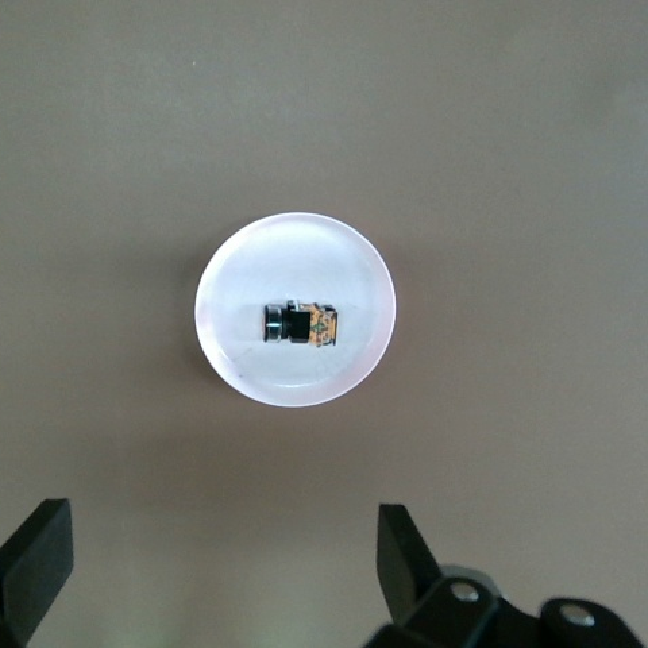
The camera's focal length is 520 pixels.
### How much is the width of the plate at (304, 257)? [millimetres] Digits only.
186

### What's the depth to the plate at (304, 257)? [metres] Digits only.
0.485

